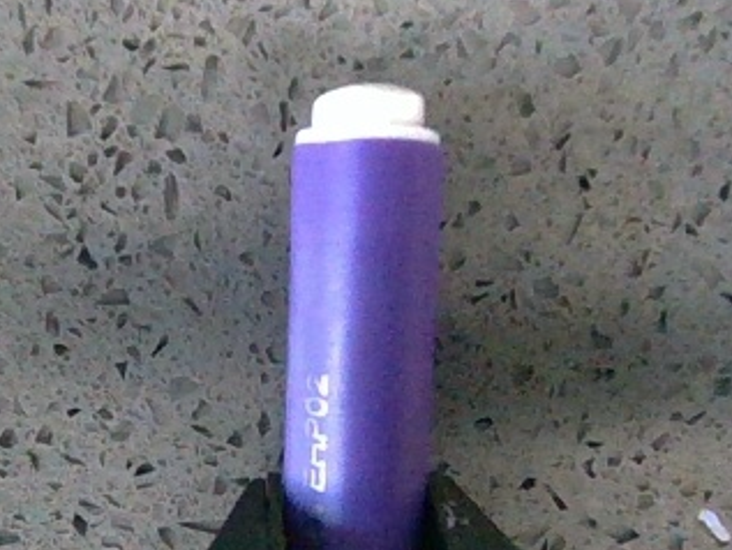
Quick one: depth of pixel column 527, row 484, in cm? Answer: 10.8 centimeters.
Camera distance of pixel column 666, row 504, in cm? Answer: 11.0 centimeters.
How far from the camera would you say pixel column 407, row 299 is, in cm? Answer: 9.1 centimeters.
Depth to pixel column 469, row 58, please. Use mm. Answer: 107 millimeters.
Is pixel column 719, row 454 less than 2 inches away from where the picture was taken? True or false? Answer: False.
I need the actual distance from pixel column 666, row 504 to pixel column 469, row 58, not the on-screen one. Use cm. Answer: 5.6 centimeters.
